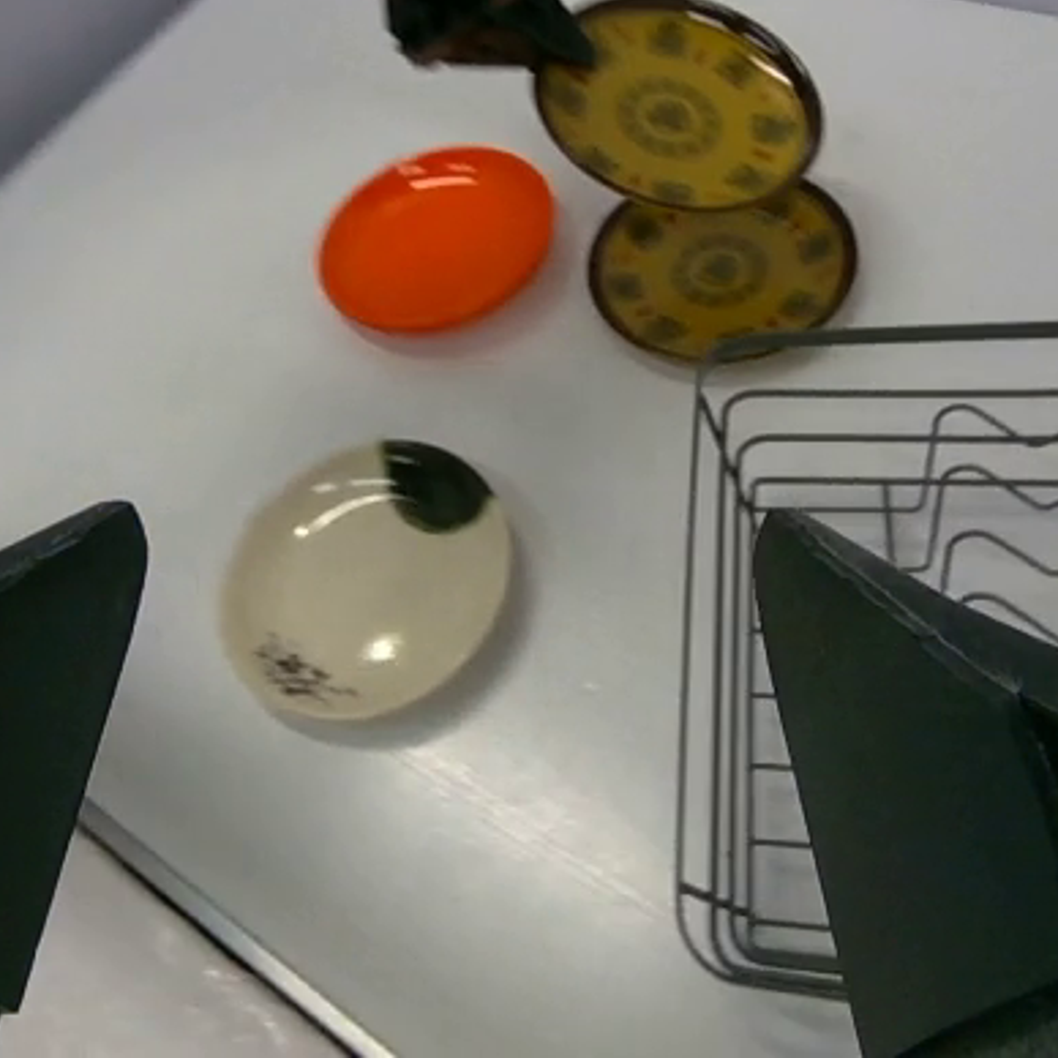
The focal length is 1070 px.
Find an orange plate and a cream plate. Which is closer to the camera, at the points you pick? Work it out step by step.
Orange plate: pixel (440, 238), depth ≈ 67.7 cm
Cream plate: pixel (366, 582), depth ≈ 54.6 cm
Comparison: 54.6 < 67.7
Closer: cream plate
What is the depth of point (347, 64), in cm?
81.6
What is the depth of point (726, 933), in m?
0.425
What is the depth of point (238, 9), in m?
0.895
